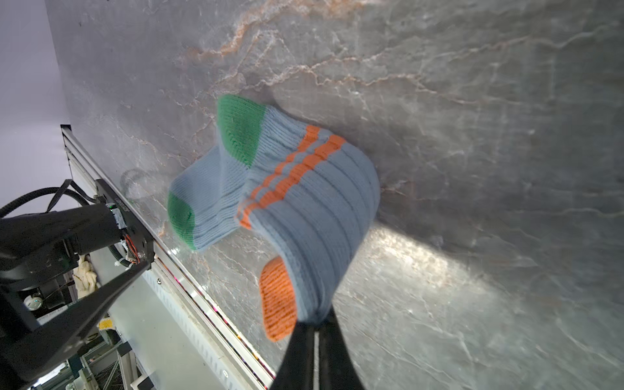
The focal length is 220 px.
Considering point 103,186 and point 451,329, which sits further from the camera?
point 103,186

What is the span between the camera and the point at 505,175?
8.9cm

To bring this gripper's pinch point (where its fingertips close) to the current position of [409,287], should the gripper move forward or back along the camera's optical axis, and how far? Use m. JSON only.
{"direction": "forward", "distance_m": 0.028}

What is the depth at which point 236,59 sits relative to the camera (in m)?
0.154

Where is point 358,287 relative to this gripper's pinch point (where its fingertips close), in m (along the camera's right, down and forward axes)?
(0.029, 0.008, 0.046)

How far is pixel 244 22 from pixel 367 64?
9.1 centimetres

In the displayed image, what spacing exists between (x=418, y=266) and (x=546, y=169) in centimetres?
6.6

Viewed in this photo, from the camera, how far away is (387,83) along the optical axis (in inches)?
4.12

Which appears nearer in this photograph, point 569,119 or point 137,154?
point 569,119

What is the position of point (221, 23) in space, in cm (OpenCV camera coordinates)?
(-6.4, -10.8, 15.3)

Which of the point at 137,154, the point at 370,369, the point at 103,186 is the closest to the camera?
the point at 370,369

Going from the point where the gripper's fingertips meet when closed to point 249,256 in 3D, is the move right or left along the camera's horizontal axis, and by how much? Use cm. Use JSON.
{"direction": "left", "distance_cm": 5.9}

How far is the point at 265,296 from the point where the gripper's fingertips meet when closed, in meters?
0.034

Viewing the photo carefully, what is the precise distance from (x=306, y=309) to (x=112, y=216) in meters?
0.423

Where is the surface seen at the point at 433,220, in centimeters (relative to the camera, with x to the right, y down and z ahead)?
(5.9, 1.4, 10.8)

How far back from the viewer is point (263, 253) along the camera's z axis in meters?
0.189

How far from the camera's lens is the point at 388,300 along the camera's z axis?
13.2 cm

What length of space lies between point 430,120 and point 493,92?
23mm

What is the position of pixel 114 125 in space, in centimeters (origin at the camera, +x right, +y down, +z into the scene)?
(-28.0, -8.4, 30.7)

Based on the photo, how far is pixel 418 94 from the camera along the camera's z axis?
0.099 metres

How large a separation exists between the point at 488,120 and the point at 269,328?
5.27 inches

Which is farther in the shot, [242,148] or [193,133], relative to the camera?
[193,133]

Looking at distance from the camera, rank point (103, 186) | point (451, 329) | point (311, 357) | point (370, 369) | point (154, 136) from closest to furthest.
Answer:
point (311, 357) → point (451, 329) → point (370, 369) → point (154, 136) → point (103, 186)

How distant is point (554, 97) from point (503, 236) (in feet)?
0.170

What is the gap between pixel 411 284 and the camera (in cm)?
12.2

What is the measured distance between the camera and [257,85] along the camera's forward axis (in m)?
0.148

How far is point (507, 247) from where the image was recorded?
94 mm
